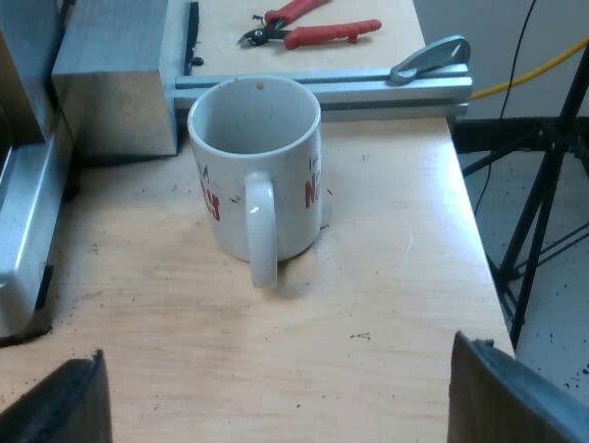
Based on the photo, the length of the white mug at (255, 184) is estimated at 14.0 cm.
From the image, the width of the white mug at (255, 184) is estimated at 7.6 cm.
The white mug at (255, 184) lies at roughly 36.0 cm from the camera.
